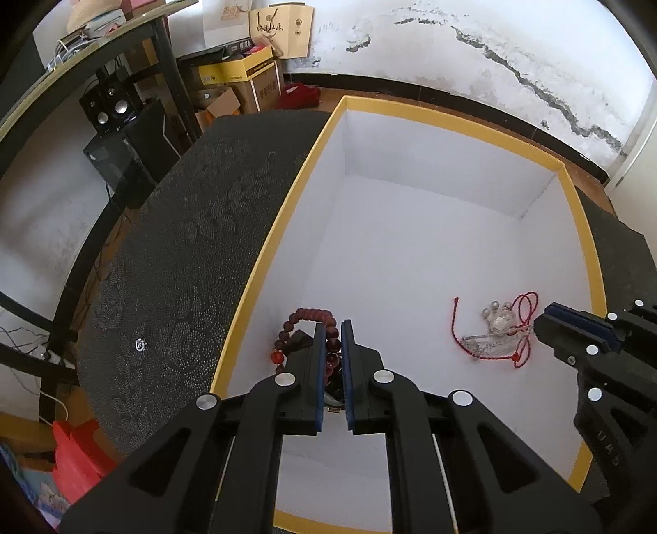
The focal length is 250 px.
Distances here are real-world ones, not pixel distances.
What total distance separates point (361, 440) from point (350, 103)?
294 millimetres

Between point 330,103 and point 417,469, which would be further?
point 330,103

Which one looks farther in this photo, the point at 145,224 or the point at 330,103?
the point at 330,103

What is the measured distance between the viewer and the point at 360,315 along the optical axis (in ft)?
0.699

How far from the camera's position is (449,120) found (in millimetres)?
185

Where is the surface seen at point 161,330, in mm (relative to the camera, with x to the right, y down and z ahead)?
(-172, 66, 210)

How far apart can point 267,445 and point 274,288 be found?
104 millimetres

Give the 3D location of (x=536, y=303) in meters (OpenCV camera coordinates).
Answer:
(0.214, 0.038, 0.193)

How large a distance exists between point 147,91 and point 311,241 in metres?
0.995

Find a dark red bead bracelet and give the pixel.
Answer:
(306, 317)

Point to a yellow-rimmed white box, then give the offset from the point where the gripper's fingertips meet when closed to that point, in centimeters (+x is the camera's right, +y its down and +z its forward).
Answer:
(447,123), offset (11.0, -16.8, 5.8)

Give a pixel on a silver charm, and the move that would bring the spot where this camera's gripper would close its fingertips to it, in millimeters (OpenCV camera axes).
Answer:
(498, 321), offset (162, 17, 67)

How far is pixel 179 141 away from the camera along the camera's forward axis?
763 mm

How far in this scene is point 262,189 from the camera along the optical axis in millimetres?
288

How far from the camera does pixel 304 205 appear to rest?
16.7cm

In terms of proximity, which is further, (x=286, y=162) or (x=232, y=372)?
(x=286, y=162)

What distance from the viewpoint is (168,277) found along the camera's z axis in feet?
0.779

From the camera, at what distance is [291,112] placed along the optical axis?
383 mm

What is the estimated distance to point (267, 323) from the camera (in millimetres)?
148

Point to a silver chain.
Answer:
[488,341]

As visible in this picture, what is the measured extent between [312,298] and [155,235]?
0.222 metres
